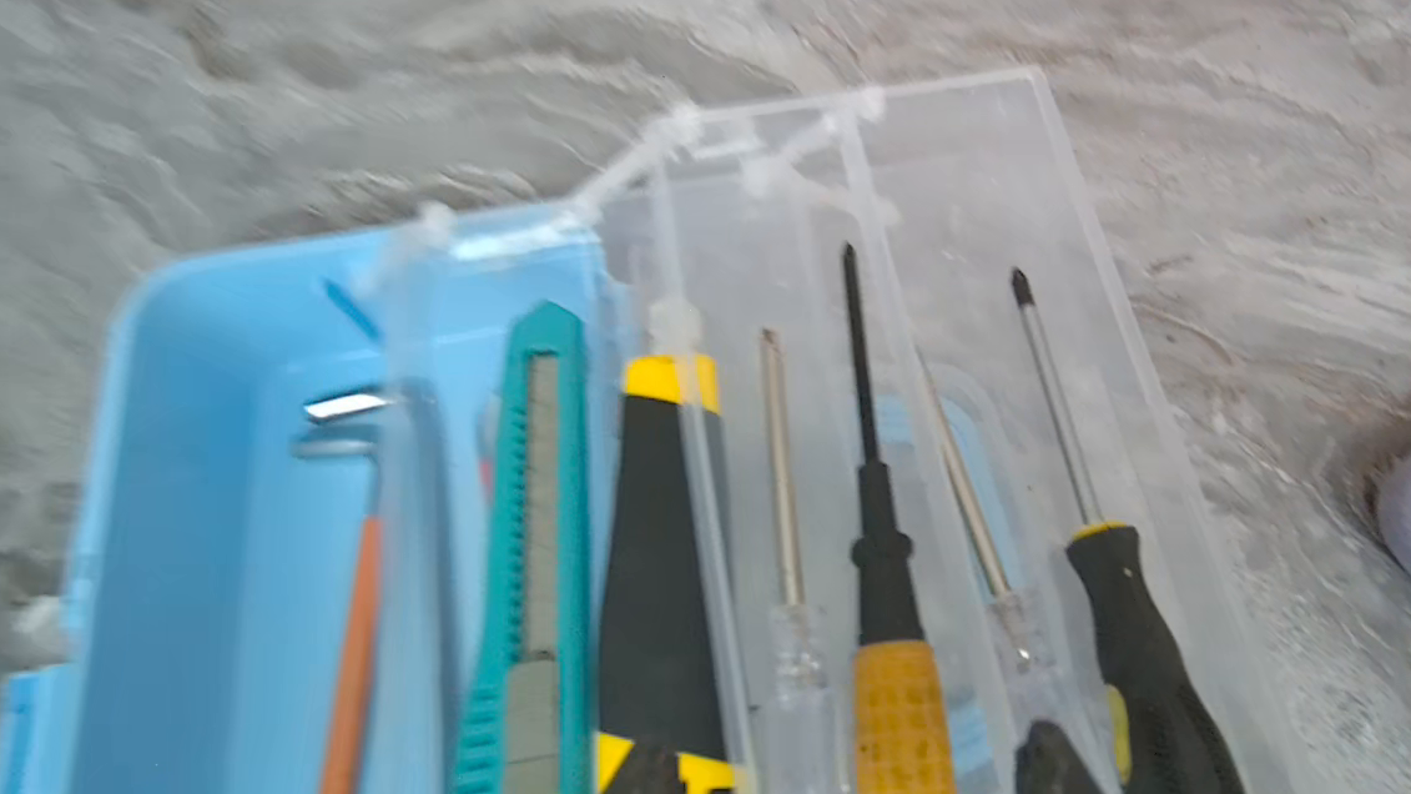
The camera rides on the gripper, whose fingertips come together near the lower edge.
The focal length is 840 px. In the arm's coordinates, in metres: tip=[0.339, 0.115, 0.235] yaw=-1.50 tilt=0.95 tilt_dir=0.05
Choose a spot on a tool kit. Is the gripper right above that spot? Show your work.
Tool kit: at (208, 602)
Where the gripper would land: (809, 776)
Error right in the picture ≈ -0.210 m
Error up in the picture ≈ 0.053 m
Picture right, in the arm's axes = (cos(yaw), sin(yaw)) = (cos(-1.50), sin(-1.50)) = (0.071, -0.997)
Picture up, in the arm's axes = (-sin(yaw), cos(yaw)) = (0.997, 0.071)
Move = error right × picture right + error up × picture up = -0.210 × (0.071, -0.997) + 0.053 × (0.997, 0.071) = (0.038, 0.213) m
Target = tip + move = (0.339, 0.115) + (0.038, 0.213) = (0.377, 0.328) m
Length of the move = √(0.038² + 0.213²) = 0.216 m
Lined up (within 0.02 m)? 0.216 ≥ 0.02, so no
